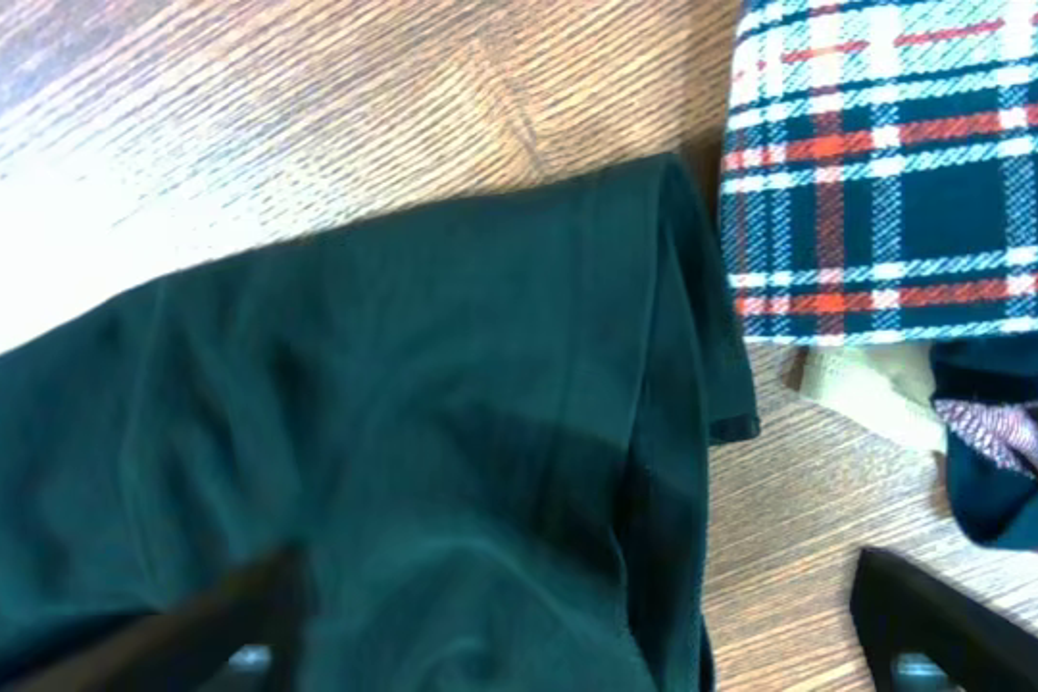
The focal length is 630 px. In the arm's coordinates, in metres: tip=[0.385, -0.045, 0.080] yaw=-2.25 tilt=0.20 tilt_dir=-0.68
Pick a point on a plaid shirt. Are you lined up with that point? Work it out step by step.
Plaid shirt: at (967, 164)
Going straight down, the gripper lands at: (592, 403)
Offset right in the picture ≈ 0.079 m
Offset up in the picture ≈ 0.063 m
Picture right, in the arm's axes = (cos(yaw), sin(yaw)) = (cos(-2.25), sin(-2.25)) = (-0.628, -0.778)
Picture up, in the arm's axes = (-sin(yaw), cos(yaw)) = (0.778, -0.628)
Move = offset right * picture right + offset up * picture up = 0.079 * (-0.628, -0.778) + 0.063 * (0.778, -0.628) = (-0.001, -0.101) m
New position = tip + move = (0.385, -0.045) + (-0.001, -0.101) = (0.384, -0.146) m
Distance to move = sqrt((-0.001)^2 + (-0.101)^2) = 0.101 m
Lined up (within 0.02 m)? 0.101 >= 0.02, so no
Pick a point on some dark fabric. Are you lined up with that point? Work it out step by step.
Dark fabric: at (425, 393)
Going straight down, the gripper lands at: (592, 403)
Offset right in the picture ≈ -0.048 m
Offset up in the picture ≈ 0.001 m
Picture right, in the arm's axes = (cos(yaw), sin(yaw)) = (cos(-2.25), sin(-2.25)) = (-0.628, -0.778)
Picture up, in the arm's axes = (-sin(yaw), cos(yaw)) = (0.778, -0.628)
Move = offset right * picture right + offset up * picture up = -0.048 * (-0.628, -0.778) + 0.001 * (0.778, -0.628) = (0.031, 0.037) m
New position = tip + move = (0.385, -0.045) + (0.031, 0.037) = (0.416, -0.008) m
Distance to move = sqrt(0.031^2 + 0.037^2) = 0.048 m
Lined up (within 0.02 m)? 0.048 >= 0.02, so no
